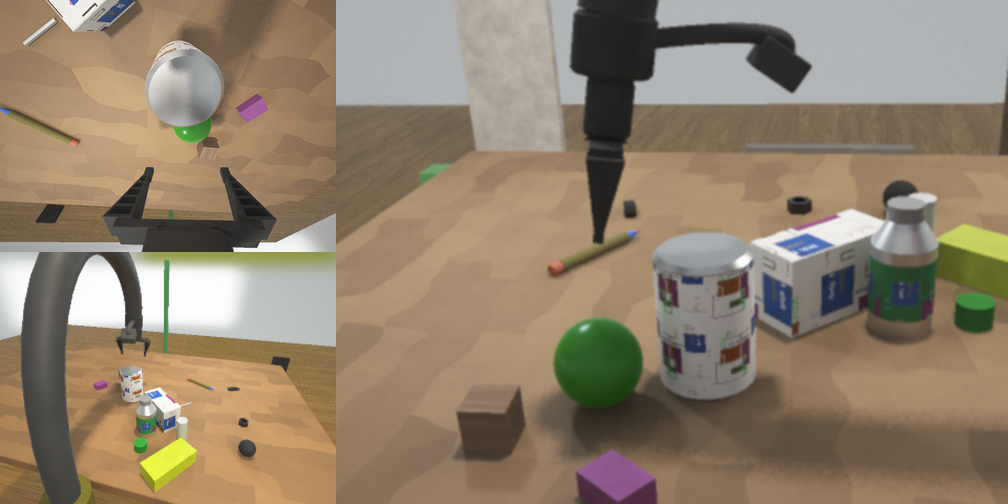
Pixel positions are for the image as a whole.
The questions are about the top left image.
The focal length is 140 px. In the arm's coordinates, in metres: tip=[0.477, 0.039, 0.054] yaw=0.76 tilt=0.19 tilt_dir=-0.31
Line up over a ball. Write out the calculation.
Ball: at (194, 132)
Where the gripper would land: (181, 129)
Gap right in the picture ≈ 0.019 m
Gap up in the picture ≈ -0.002 m
Picture right, in the arm's axes = (cos(yaw), sin(yaw)) = (cos(0.76), sin(0.76)) = (0.725, 0.689)
Picture up, in the arm's axes = (-sin(yaw), cos(yaw)) = (-0.689, 0.725)
Move = gap right × picture right + gap up × picture up = 0.019 × (0.725, 0.689) + (-0.002) × (-0.689, 0.725) = (0.015, 0.012) m
Target = tip + move = (0.477, 0.039) + (0.015, 0.012) = (0.492, 0.051) m
Distance to move = √(0.015² + 0.012²) = 0.019 m
Lined up already (within 0.02 m)? 0.019 < 0.02, so yes
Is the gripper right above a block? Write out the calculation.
Block: at (208, 148)
Where the gripper would land: (181, 129)
Gap right in the picture ≈ 0.053 m
Gap up in the picture ≈ -0.070 m
Picture right, in the arm's axes = (cos(yaw), sin(yaw)) = (cos(0.76), sin(0.76)) = (0.725, 0.689)
Picture up, in the arm's axes = (-sin(yaw), cos(yaw)) = (-0.689, 0.725)
Move = gap right × picture right + gap up × picture up = 0.053 × (0.725, 0.689) + (-0.070) × (-0.689, 0.725) = (0.087, -0.014) m
Target = tip + move = (0.477, 0.039) + (0.087, -0.014) = (0.564, 0.025) m
Distance to move = √(0.087² + (-0.014)²) = 0.088 m
Lined up (within 0.02 m)? 0.088 ≥ 0.02, so no
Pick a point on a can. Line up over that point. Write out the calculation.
Can: at (183, 85)
Where the gripper would land: (181, 129)
Gap right in the picture ≈ 0.000 m
Gap up in the picture ≈ 0.084 m
Picture right, in the arm's axes = (cos(yaw), sin(yaw)) = (cos(0.76), sin(0.76)) = (0.725, 0.689)
Picture up, in the arm's axes = (-sin(yaw), cos(yaw)) = (-0.689, 0.725)
Move = gap right × picture right + gap up × picture up = 0.000 × (0.725, 0.689) + 0.084 × (-0.689, 0.725) = (-0.058, 0.061) m
Target = tip + move = (0.477, 0.039) + (-0.058, 0.061) = (0.419, 0.100) m
Distance to move = √((-0.058)² + 0.061²) = 0.084 m
Lined up already (within 0.02 m)? 0.084 ≥ 0.02, so no
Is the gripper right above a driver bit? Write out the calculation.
Driver bit: at (40, 31)
Where the gripper would land: (181, 129)
Gap right in the picture ≈ -0.172 m
Gap up in the picture ≈ 0.127 m
Picture right, in the arm's axes = (cos(yaw), sin(yaw)) = (cos(0.76), sin(0.76)) = (0.725, 0.689)
Picture up, in the arm's axes = (-sin(yaw), cos(yaw)) = (-0.689, 0.725)
Move = gap right × picture right + gap up × picture up = -0.172 × (0.725, 0.689) + 0.127 × (-0.689, 0.725) = (-0.212, -0.026) m
Target = tip + move = (0.477, 0.039) + (-0.212, -0.026) = (0.265, 0.013) m
Distance to move = √((-0.212)² + (-0.026)²) = 0.214 m
Lined up (within 0.02 m)? 0.214 ≥ 0.02, so no
